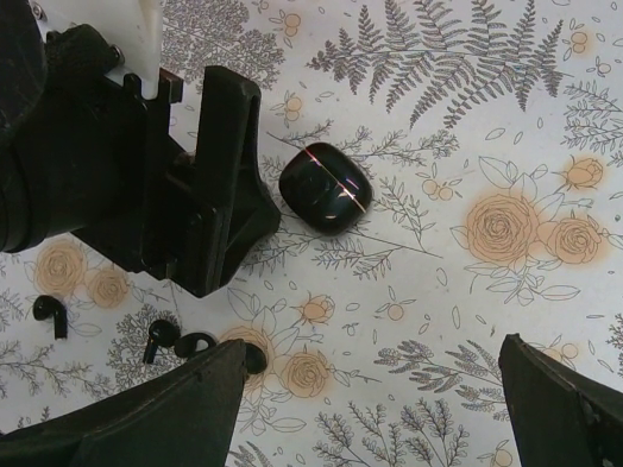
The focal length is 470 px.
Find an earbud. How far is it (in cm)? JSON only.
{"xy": [48, 308], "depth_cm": 30.1}
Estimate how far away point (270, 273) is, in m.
0.288
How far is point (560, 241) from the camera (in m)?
0.262
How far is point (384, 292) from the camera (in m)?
0.274
